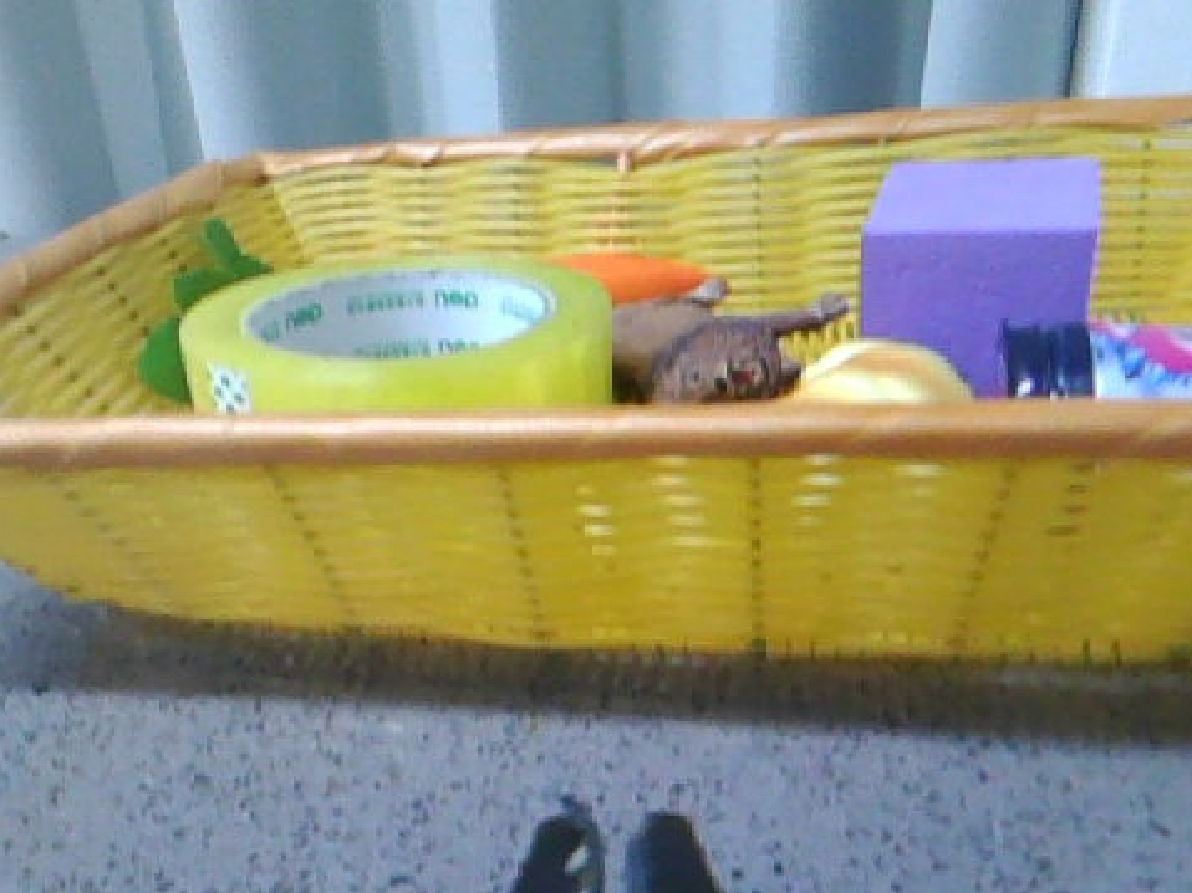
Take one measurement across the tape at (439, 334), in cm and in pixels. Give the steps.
Real size ≈ 10.7 cm
Edges: (182, 339), (610, 330)
Size in pixels = √((610 - 182)² + (339 - 330)²) = 428 px
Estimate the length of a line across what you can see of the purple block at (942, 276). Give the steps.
Real size ≈ 5.9 cm
Edges: (862, 276), (1091, 276)
Size in pixels = 1091 - 862 = 229 px
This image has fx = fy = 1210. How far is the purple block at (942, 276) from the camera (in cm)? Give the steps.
Distance = focal length × real size / size in pixels = 1210 × 5.9 / 229 = 31.2 cm
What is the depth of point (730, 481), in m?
0.21
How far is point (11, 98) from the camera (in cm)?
64.2
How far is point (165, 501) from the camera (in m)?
0.24
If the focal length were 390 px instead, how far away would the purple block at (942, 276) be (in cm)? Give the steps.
Distance = focal length × real size / size in pixels = 390 × 5.9 / 229 = 10.0 cm
